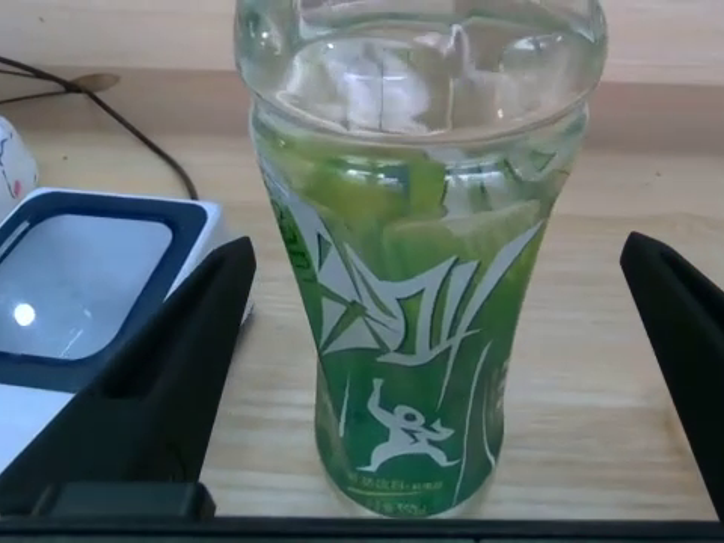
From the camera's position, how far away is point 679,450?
195mm

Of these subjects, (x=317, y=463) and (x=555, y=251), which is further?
(x=555, y=251)

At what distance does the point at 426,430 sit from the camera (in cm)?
13.4

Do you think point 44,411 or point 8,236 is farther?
point 8,236

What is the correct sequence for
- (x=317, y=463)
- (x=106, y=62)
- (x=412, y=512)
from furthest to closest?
(x=106, y=62)
(x=317, y=463)
(x=412, y=512)

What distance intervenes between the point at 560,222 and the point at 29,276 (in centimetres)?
27.1

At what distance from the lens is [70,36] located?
497mm

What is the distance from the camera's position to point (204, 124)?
0.414 metres

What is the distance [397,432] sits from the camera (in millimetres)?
135

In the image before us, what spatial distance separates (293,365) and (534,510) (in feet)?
0.406

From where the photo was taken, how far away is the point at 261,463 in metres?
0.208

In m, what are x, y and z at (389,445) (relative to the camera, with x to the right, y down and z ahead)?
(0.008, 0.050, 0.139)

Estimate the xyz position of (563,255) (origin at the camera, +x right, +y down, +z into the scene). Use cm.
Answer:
(11.8, -0.9, 27.6)

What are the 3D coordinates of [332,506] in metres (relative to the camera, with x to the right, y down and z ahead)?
(-0.011, 0.092, 0.193)

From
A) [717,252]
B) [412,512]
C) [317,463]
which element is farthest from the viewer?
[717,252]

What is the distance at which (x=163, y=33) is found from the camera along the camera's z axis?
0.481m

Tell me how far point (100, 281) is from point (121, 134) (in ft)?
0.878

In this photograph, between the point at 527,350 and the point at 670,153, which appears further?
the point at 670,153

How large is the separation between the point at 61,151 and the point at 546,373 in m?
0.394

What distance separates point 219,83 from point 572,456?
430 mm

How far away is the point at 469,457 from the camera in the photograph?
0.150m

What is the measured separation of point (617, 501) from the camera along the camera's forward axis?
184 mm

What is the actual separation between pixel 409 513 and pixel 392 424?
1.84 inches
